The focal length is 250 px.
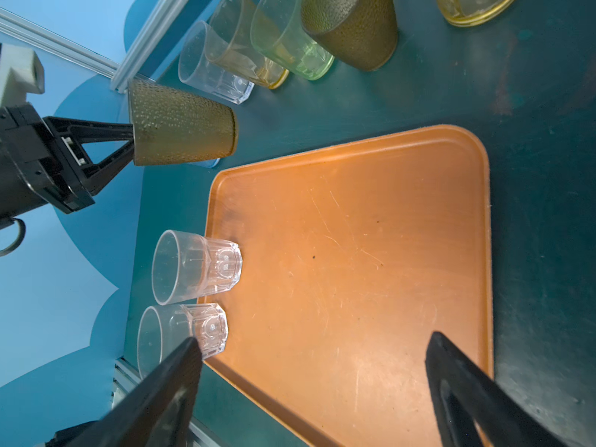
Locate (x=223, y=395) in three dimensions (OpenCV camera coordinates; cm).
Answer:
(-10.2, 22.1, 36.8)

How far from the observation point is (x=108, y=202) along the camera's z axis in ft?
2.201

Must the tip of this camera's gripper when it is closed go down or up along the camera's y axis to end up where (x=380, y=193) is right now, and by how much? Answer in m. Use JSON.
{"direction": "up", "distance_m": 0.071}

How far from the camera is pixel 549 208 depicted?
0.155m

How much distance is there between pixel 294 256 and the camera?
295 mm

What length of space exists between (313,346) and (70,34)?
2.831 ft

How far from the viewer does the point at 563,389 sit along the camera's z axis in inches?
5.83

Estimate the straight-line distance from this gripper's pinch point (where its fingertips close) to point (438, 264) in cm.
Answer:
14.4

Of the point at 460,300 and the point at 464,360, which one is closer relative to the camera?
the point at 464,360

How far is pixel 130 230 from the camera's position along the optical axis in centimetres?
69.8

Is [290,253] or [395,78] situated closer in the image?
[395,78]

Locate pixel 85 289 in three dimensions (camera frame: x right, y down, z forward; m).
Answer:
(-0.518, 0.150, 0.648)

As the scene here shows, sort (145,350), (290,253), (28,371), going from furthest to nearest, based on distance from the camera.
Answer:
(28,371) → (145,350) → (290,253)

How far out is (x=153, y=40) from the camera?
552 mm

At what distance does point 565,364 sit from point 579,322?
0.025m

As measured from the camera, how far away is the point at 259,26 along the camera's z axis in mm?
272

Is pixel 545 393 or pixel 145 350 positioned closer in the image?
pixel 545 393

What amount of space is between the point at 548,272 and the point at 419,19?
8.77 inches

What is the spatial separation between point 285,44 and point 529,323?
29.2 centimetres

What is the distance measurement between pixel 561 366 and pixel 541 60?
186 mm

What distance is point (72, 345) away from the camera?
0.634m

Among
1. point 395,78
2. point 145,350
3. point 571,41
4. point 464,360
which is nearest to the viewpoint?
point 464,360

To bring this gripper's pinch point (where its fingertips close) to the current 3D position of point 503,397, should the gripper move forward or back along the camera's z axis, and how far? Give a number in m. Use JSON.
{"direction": "back", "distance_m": 0.031}

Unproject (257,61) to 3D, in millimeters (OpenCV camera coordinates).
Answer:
(-50, -192, 306)

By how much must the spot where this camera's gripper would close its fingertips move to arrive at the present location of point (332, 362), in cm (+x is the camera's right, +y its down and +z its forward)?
(3.1, 8.1, 15.3)

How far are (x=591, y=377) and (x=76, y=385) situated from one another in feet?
2.920

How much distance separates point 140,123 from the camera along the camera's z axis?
22.6 centimetres
